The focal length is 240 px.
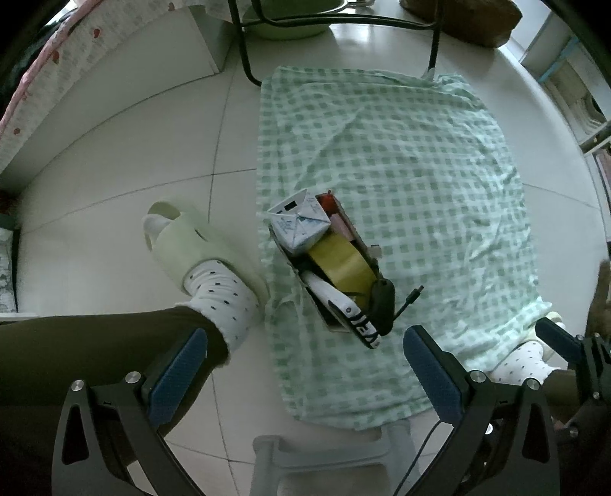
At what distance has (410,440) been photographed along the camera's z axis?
280 millimetres

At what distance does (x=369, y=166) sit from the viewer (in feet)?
1.253

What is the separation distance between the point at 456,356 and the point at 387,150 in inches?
15.39

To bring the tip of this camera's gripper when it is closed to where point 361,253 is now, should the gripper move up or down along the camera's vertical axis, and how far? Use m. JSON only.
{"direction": "up", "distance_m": 0.042}

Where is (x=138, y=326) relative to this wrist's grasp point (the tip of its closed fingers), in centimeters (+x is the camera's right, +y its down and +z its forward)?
(-13.7, 2.1, 2.2)

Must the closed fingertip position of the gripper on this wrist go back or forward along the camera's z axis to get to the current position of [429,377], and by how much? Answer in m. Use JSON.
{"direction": "back", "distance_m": 0.050}

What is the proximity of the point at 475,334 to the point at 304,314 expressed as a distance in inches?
12.48

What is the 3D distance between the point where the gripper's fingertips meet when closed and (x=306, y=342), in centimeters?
22.9

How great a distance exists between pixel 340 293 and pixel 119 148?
2.218 ft

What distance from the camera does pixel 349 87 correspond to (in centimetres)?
39.2

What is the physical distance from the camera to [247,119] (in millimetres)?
417

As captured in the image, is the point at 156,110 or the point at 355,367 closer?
the point at 355,367

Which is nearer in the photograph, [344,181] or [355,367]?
[355,367]

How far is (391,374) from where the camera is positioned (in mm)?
324

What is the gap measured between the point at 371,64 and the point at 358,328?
1.999ft

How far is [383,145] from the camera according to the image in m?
0.384

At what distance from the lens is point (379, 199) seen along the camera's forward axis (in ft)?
1.226

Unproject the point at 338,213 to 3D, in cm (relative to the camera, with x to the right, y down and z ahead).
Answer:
(4.1, -5.7, 29.2)

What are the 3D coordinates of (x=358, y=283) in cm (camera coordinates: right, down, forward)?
(5.8, 2.7, 25.3)

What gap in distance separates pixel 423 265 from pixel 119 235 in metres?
0.616

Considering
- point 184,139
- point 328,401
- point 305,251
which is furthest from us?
point 184,139

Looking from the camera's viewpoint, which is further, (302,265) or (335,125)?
(335,125)

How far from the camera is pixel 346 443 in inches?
12.67

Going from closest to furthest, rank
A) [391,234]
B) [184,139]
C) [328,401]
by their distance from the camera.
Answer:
[328,401] < [391,234] < [184,139]

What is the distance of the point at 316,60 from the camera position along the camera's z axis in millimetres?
433

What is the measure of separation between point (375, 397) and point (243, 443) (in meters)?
0.263

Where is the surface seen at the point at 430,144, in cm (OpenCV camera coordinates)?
(25.0, -23.0, 38.2)
